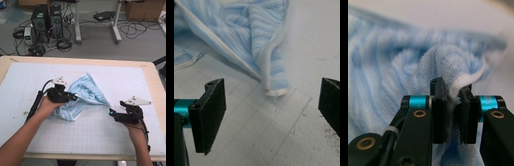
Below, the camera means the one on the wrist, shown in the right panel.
### Depth of the white-hemmed towel near column 447, row 65 from the viewer? Reply in plain English.
The white-hemmed towel near column 447, row 65 lies at roughly 11.0cm from the camera.

### Estimate depth: point column 407, row 87. Reply in plain English.
From the viewpoint of this photo, point column 407, row 87 is 15.6cm away.

### Between point column 437, row 96 and point column 365, row 93, how much farther out is the latter? Reply in plain English.
The offset in depth of point column 365, row 93 relative to point column 437, row 96 is 6.5cm.

### What is the Euclidean distance between the white-hemmed towel near column 447, row 65 and point column 437, row 10? Reply in plain English.
Measured point to point, the white-hemmed towel near column 447, row 65 and point column 437, row 10 are 24.1cm apart.

### point column 487, row 126 or point column 437, row 10 nearer to camera
Reply in plain English.
For point column 487, row 126 versus point column 437, row 10, closer to the camera is point column 487, row 126.

### distance camera point column 369, row 106
Reply in plain English.
In camera coordinates, point column 369, row 106 has a depth of 13.4cm.

### Give me the range from the camera to point column 423, row 80. Reply in plain English.
The estimated depth of point column 423, row 80 from the camera is 13.4cm.

